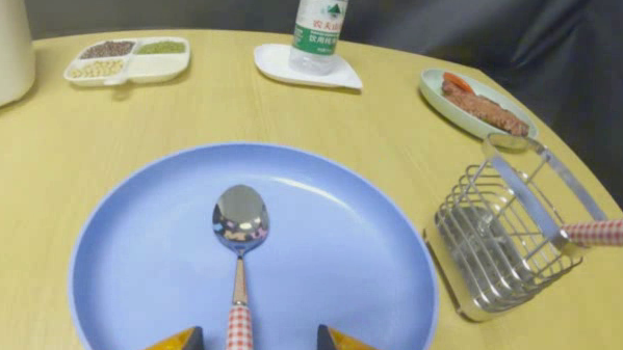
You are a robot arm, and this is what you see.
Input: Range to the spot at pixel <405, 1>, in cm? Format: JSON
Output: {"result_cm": 71.2}
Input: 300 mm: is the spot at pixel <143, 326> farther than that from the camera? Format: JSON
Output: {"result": false}
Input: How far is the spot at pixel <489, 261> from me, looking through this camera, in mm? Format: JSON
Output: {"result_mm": 200}
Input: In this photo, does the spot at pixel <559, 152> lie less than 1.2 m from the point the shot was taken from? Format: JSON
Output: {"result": true}
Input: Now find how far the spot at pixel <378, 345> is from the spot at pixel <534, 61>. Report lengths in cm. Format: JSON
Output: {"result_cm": 112.4}
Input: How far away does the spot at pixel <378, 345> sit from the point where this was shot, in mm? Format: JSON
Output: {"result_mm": 171}
